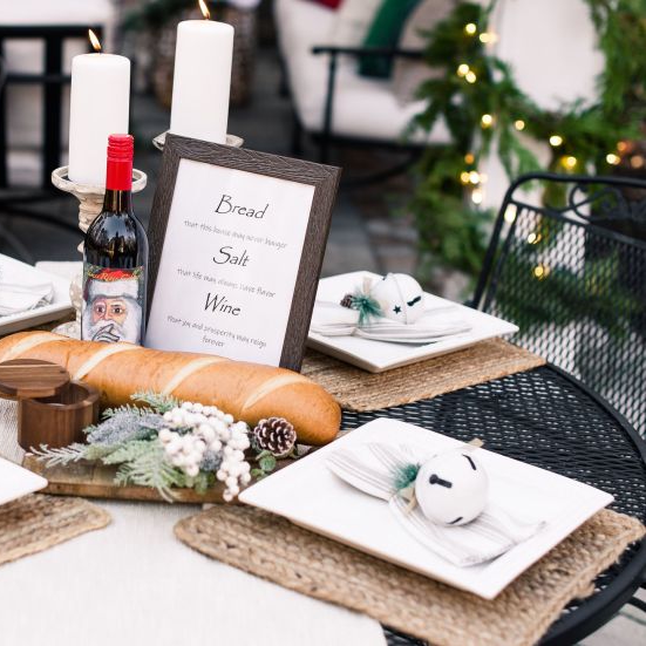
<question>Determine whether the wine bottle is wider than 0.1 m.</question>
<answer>no</answer>
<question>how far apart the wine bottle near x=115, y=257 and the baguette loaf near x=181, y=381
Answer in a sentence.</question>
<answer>The 3D distance between the wine bottle near x=115, y=257 and the baguette loaf near x=181, y=381 comes to 0.17 m.</answer>
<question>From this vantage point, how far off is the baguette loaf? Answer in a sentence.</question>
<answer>The distance between the lens and the baguette loaf is 1.84 m.</answer>
